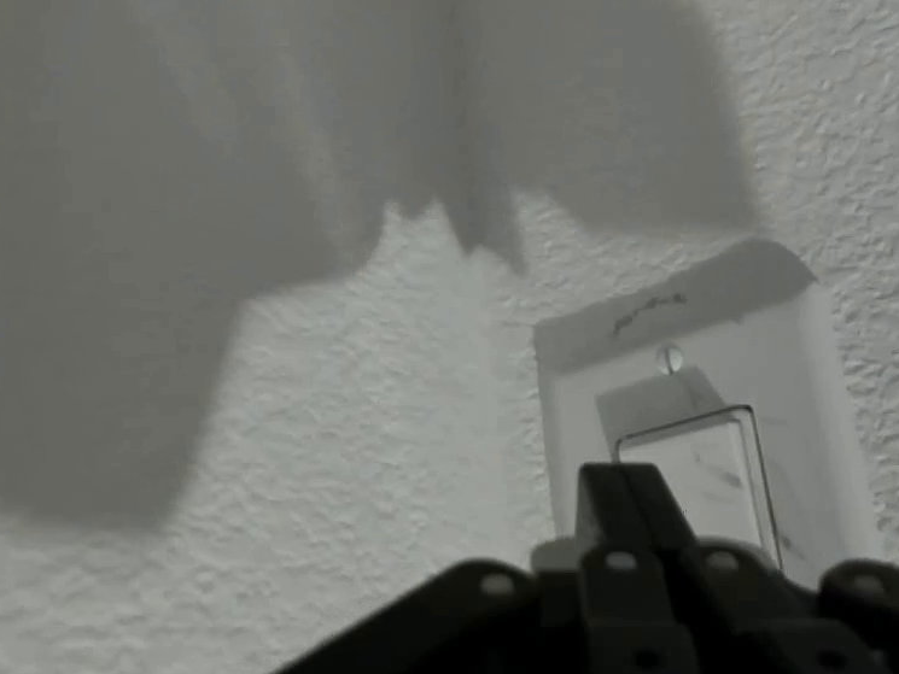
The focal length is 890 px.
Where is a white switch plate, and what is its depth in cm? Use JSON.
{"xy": [687, 353], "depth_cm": 20.6}
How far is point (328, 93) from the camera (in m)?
0.222
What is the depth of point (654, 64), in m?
0.228
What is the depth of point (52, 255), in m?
0.154
